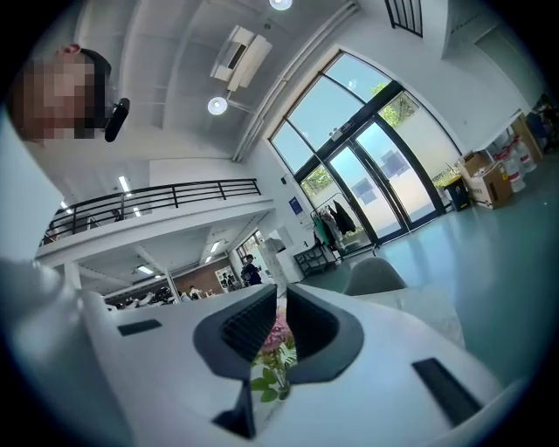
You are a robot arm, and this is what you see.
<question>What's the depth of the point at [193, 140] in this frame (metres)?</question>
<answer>It's about 3.987 metres away.</answer>
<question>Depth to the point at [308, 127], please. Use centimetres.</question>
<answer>That's 339.3 centimetres.</answer>
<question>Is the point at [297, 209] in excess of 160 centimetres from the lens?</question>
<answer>yes</answer>
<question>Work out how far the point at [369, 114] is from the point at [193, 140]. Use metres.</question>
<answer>The distance is about 5.596 metres.</answer>
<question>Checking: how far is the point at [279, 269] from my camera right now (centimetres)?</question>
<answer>The camera is 437.1 centimetres from the point at [279, 269].</answer>
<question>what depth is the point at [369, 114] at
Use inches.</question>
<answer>I'd say 85.9 inches.</answer>
